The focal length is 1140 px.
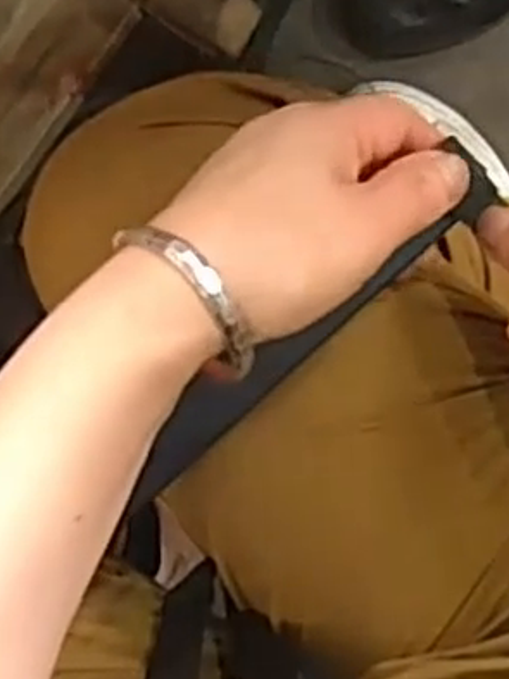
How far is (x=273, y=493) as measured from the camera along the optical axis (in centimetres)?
39.5

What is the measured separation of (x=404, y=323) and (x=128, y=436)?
0.411 feet

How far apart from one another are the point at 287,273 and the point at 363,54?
514mm

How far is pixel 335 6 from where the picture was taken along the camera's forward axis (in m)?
0.786

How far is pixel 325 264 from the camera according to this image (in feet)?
1.049

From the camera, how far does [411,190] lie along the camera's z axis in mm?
340

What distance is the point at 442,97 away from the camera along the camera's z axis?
2.535 feet

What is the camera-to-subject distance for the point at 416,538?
385mm

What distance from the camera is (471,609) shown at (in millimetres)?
384

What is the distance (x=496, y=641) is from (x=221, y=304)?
15.2cm

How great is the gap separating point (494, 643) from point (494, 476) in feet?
0.173

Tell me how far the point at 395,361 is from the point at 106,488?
0.122 meters

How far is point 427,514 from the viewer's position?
1.259 feet

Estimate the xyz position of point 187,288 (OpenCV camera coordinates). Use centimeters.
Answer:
(-1.8, -1.4, 30.4)

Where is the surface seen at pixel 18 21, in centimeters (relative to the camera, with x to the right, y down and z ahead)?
(-14.7, -19.8, 69.9)

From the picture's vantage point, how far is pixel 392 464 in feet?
1.260

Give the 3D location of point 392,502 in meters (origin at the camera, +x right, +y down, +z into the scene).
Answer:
(0.046, 0.054, 0.385)
